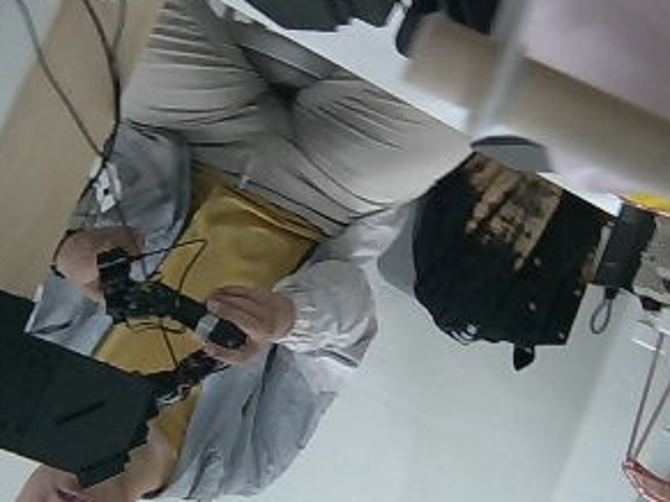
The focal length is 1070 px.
<question>I want to know how far the point at (484, 5) is from the camera.
A) 0.97 m
B) 0.61 m
C) 0.24 m
D) 0.38 m</question>
<answer>B)</answer>
<question>I want to know how far the point at (1, 300) is from the camera.
A) 1.10 m
B) 0.54 m</question>
<answer>A)</answer>
<question>I want to know how far the point at (208, 245) is from the camera.
A) 1.65 m
B) 1.03 m</question>
<answer>A)</answer>
<question>I want to know how far the point at (81, 111) is from the camera.
A) 0.54 m
B) 1.12 m
C) 0.38 m
D) 0.78 m</question>
<answer>B)</answer>
